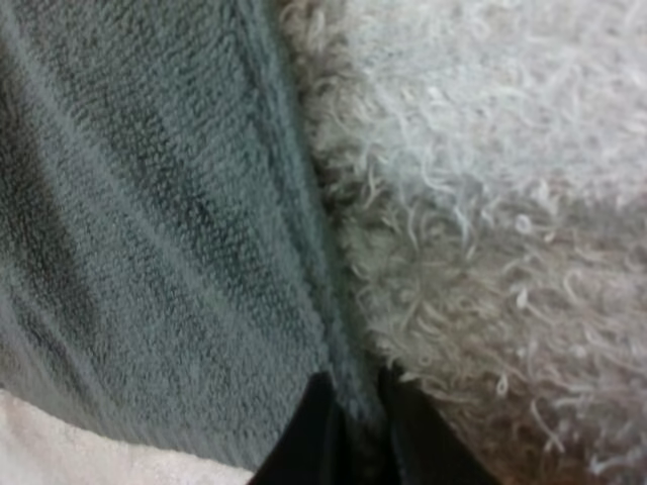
What depth does the camera see the spot at pixel (270,394) at (millimetres)? Leave out the unit. Answer: 139
Distance to the spot at pixel (90,279) exceeds distance to the spot at pixel (438,144) by how much (millimetres)? Leave out the unit. Answer: 88
Which is closer to the camera if you compare the spot at pixel (270,128) and the spot at pixel (153,422)? Answer: spot at pixel (270,128)
Estimate the distance from the camera to the spot at pixel (391,306). Give it in millimetres. Leave out the unit. Answer: 106
